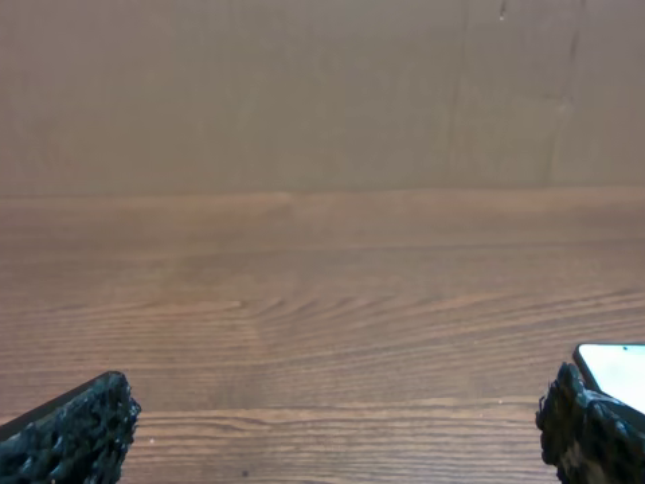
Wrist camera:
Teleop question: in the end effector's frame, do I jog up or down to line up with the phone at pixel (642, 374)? It's down.
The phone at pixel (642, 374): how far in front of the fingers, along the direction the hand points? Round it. Roughly 17 centimetres ahead of the tips.
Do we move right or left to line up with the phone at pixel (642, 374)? I'd say right.
